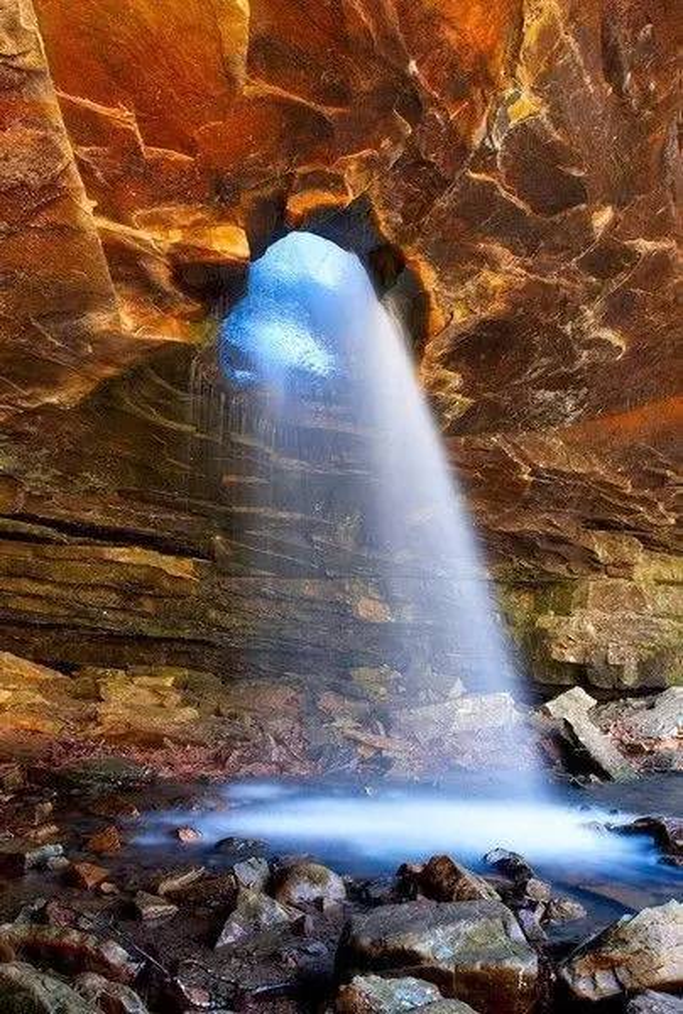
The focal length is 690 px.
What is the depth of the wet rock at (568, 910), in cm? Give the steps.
Endpoints: (545, 910), (585, 910)
Actual span ≈ 32.5 cm
Apparent span = 585 - 545 = 40 px
Distance = focal length · actual span / apparent span = 690 · 32.5 / 40 = 560.6 cm
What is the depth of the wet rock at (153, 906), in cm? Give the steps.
Endpoints: (133, 900), (176, 913)
Actual span ≈ 33.8 cm
Apparent span = √((176 - 133)² + (913 - 900)²) = 45 px
Distance = focal length · actual span / apparent span = 690 · 33.8 / 45 = 518.3 cm
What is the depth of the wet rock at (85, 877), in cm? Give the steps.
Endpoints: (66, 867), (106, 881)
Actual span ≈ 35.7 cm
Apparent span = √((106 - 66)² + (881 - 867)²) = 42 px
Distance = focal length · actual span / apparent span = 690 · 35.7 / 42 = 586.5 cm
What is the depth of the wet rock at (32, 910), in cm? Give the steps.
Endpoints: (13, 920), (47, 903)
Actual span ≈ 27.9 cm
Apparent span = √((47 - 13)² + (920 - 903)²) = 38 px
Distance = focal length · actual span / apparent span = 690 · 27.9 / 38 = 506.6 cm
